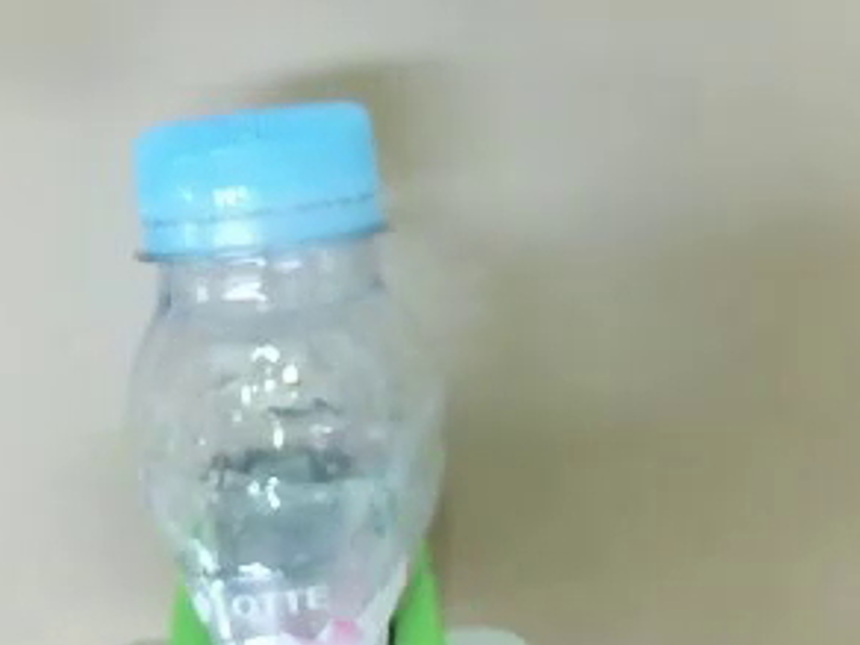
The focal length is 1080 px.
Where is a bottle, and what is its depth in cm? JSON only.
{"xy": [284, 390], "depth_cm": 11.4}
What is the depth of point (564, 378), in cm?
17.0
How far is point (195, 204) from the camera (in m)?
0.115
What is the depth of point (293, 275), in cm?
11.6
